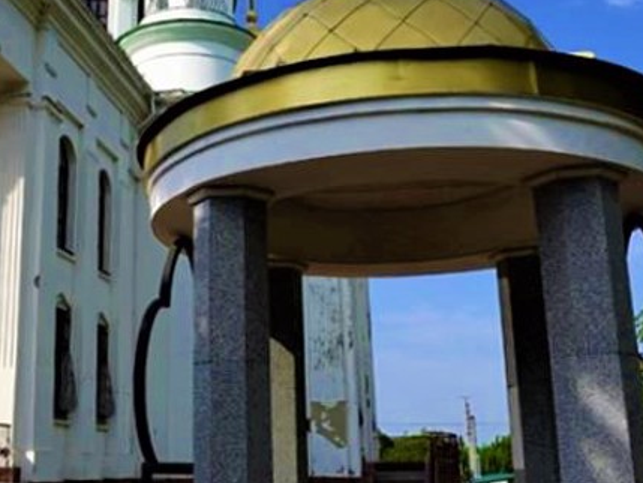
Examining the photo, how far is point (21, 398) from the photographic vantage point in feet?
48.2

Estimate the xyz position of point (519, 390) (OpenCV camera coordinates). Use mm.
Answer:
(1016, 786, 5235)

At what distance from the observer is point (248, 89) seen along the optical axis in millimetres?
4046

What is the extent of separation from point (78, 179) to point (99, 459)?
5.33m

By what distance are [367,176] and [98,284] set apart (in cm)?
1541

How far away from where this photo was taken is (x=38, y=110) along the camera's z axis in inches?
635

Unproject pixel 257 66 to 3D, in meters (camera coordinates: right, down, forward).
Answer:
(-0.32, -0.82, 4.51)

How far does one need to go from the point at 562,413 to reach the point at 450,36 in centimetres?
168

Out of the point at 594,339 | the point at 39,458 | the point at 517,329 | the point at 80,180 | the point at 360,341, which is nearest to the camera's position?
the point at 594,339

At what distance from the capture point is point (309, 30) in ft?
14.7

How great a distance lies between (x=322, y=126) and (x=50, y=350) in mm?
13044

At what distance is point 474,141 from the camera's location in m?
3.86

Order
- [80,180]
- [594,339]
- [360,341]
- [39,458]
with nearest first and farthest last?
[594,339]
[39,458]
[80,180]
[360,341]

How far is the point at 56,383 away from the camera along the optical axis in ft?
54.2

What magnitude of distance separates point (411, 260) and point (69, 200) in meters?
13.1

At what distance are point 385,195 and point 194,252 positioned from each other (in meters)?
1.28

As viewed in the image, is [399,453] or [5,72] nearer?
[5,72]

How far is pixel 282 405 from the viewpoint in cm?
524

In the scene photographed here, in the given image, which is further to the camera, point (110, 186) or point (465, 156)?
point (110, 186)

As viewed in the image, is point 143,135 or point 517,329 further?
point 517,329

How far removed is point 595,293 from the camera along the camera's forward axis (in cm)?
399

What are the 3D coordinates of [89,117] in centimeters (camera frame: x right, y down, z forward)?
(-465, -246, 1860)

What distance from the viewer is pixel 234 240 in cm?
412
